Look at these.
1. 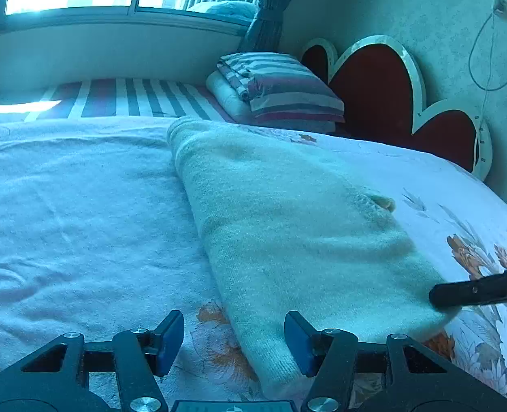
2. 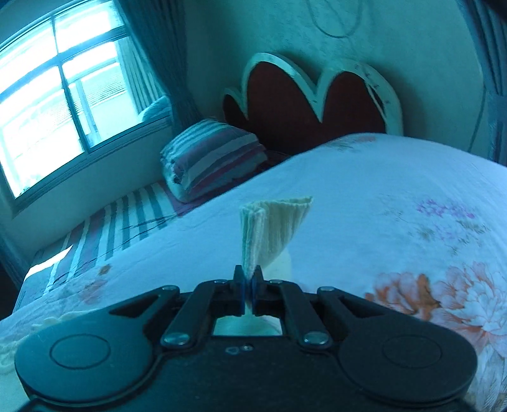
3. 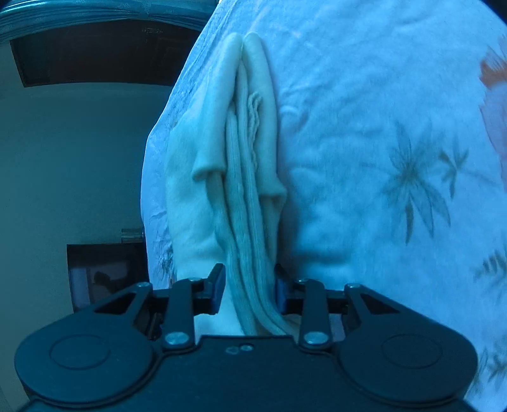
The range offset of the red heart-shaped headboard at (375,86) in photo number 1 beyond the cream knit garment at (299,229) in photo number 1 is 1.22 m.
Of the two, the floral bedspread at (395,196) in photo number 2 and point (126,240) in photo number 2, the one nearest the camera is the floral bedspread at (395,196) in photo number 2.
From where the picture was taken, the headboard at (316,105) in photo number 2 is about 0.96 m away.
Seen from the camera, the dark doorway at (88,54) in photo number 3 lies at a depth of 1.39 m.
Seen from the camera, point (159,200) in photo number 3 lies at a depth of 0.59 m.
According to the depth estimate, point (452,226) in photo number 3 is 0.06 m from the camera.
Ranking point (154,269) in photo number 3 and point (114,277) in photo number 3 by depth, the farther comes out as point (114,277) in photo number 3.
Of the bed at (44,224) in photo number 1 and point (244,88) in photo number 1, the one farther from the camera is point (244,88) in photo number 1.
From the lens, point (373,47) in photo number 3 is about 0.08 m away.
